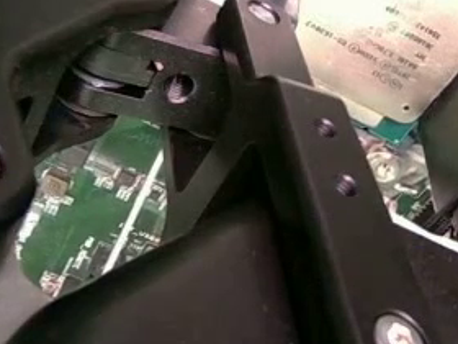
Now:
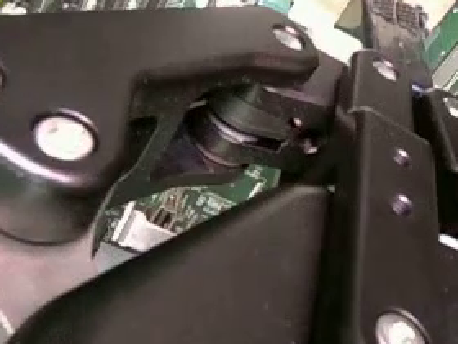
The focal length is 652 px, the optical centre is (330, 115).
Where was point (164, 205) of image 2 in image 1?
hidden
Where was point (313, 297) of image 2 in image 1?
on the gripper
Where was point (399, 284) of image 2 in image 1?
on the gripper
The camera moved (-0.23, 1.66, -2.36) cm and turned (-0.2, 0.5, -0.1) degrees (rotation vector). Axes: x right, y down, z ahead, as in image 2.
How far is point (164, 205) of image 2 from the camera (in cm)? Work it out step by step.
In image 1: hidden, so can't triangulate
Depth by eye ≈ 21.9 cm
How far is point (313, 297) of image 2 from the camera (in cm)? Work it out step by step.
In image 1: it moves with the camera, so can't triangulate
Depth by eye ≈ 7.4 cm
